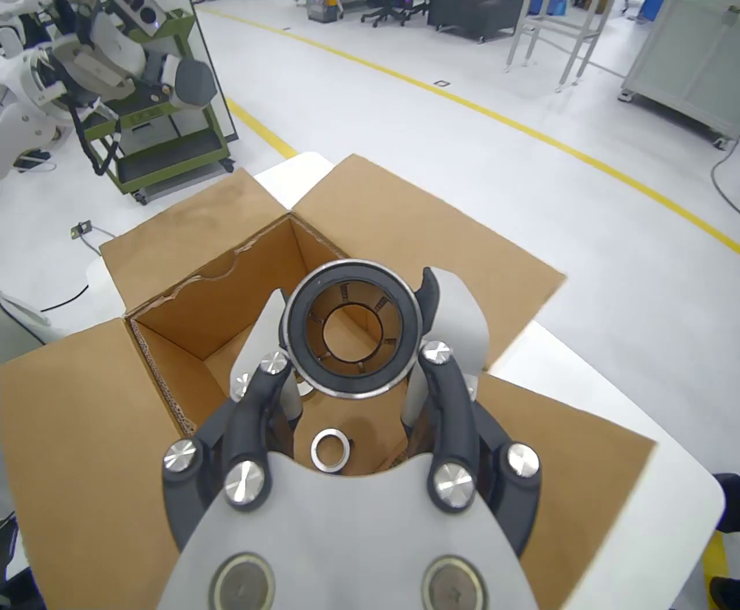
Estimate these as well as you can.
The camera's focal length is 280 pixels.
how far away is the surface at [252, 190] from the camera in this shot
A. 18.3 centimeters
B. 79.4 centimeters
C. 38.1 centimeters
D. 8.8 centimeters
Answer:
C
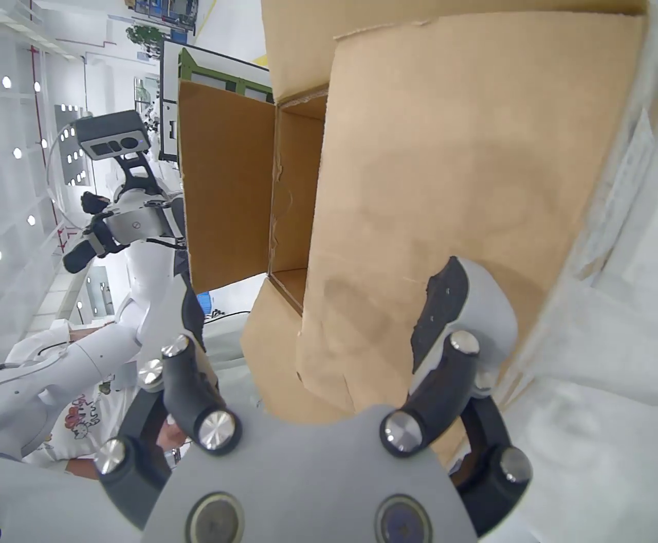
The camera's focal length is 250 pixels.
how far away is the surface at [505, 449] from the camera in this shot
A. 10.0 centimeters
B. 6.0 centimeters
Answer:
B
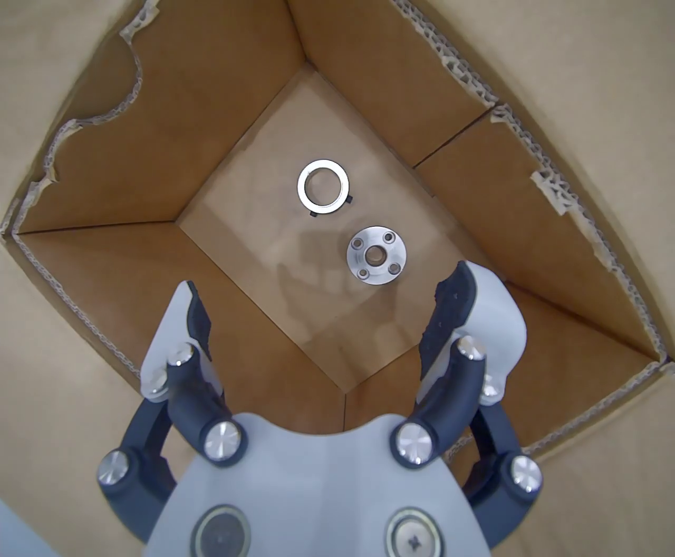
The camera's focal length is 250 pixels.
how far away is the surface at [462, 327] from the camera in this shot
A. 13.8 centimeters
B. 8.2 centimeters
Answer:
B
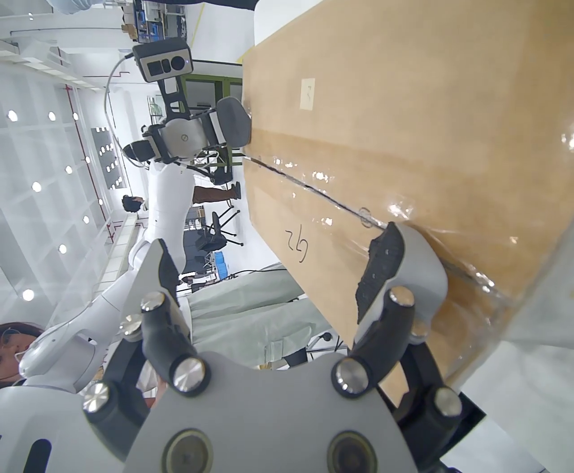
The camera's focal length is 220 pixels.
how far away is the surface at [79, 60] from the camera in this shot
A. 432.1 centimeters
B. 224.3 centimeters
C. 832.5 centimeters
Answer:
A
